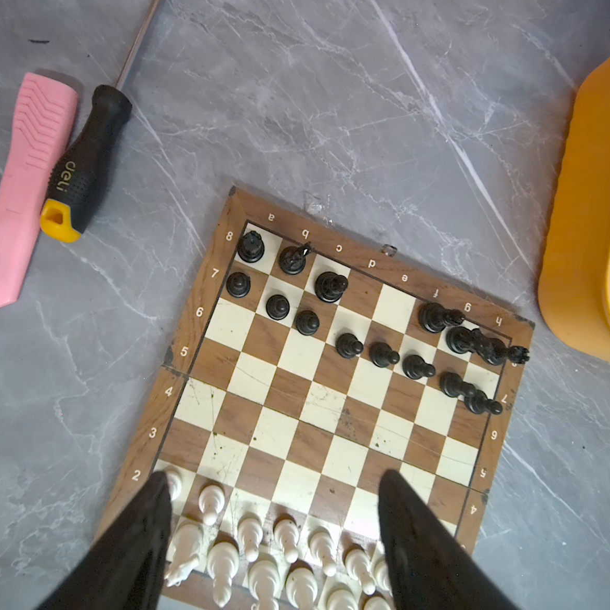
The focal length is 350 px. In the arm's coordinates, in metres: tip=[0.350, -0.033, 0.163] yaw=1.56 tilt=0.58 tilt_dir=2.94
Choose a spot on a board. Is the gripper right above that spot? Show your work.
Board: at (303, 408)
Spot straight below the gripper: (246, 399)
Offset right in the picture: about 0.037 m
Offset up in the picture: about -0.007 m
Picture right, in the arm's axes = (cos(yaw), sin(yaw)) = (cos(1.56), sin(1.56)) = (0.011, 1.000)
Picture up, in the arm's axes = (-sin(yaw), cos(yaw)) = (-1.000, 0.011)
Move = offset right * picture right + offset up * picture up = 0.037 * (0.011, 1.000) + (-0.007) * (-1.000, 0.011) = (0.007, 0.037) m
New position = tip + move = (0.350, -0.033) + (0.007, 0.037) = (0.357, 0.004) m
Distance to move = sqrt(0.007^2 + 0.037^2) = 0.038 m
Lined up (within 0.02 m)? 0.038 >= 0.02, so no
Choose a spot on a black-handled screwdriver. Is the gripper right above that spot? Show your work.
Black-handled screwdriver: at (84, 159)
Spot straight below the gripper: (246, 399)
Offset right in the picture: about -0.101 m
Offset up in the picture: about 0.139 m
Picture right, in the arm's axes = (cos(yaw), sin(yaw)) = (cos(1.56), sin(1.56)) = (0.011, 1.000)
Picture up, in the arm's axes = (-sin(yaw), cos(yaw)) = (-1.000, 0.011)
Move = offset right * picture right + offset up * picture up = -0.101 * (0.011, 1.000) + 0.139 * (-1.000, 0.011) = (-0.140, -0.099) m
New position = tip + move = (0.350, -0.033) + (-0.140, -0.099) = (0.210, -0.132) m
Distance to move = sqrt((-0.140)^2 + (-0.099)^2) = 0.171 m
Lined up (within 0.02 m)? 0.171 >= 0.02, so no
